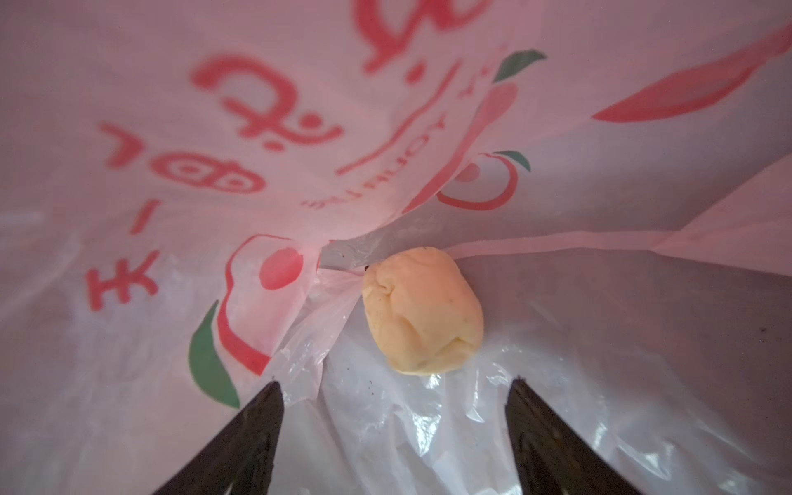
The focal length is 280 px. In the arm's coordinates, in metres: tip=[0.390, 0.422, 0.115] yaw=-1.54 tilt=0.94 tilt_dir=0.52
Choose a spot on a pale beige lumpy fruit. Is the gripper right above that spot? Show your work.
Pale beige lumpy fruit: at (422, 310)
Spot straight below the gripper: (473, 372)
Offset right in the image: about -0.014 m
Offset up in the image: about 0.032 m
Image right, in the arm's axes = (cos(yaw), sin(yaw)) = (cos(-1.54), sin(-1.54)) = (0.031, -1.000)
Image up, in the arm's axes = (-sin(yaw), cos(yaw)) = (1.000, 0.031)
Move = offset right * image right + offset up * image up = -0.014 * (0.031, -1.000) + 0.032 * (1.000, 0.031) = (0.032, 0.015) m
Goal = tip + move = (0.390, 0.422) + (0.032, 0.015) = (0.422, 0.437) m
Distance to move = sqrt(0.032^2 + 0.015^2) = 0.035 m
Lined up (within 0.02 m)? 0.035 >= 0.02, so no
